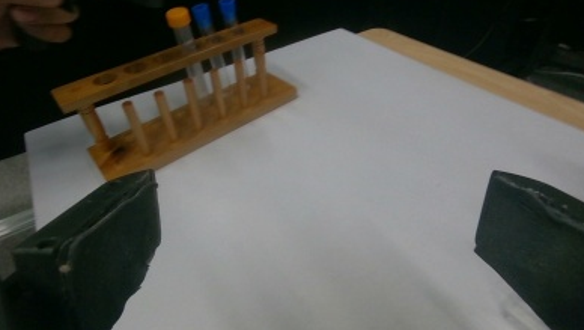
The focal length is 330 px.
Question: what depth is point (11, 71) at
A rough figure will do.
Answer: Point (11, 71) sits about 86 centimetres away.

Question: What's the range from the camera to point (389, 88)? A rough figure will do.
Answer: Estimated at 43 centimetres.

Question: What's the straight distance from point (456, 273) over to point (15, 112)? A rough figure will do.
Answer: That's roughly 118 centimetres.

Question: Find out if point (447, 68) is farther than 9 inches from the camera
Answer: yep

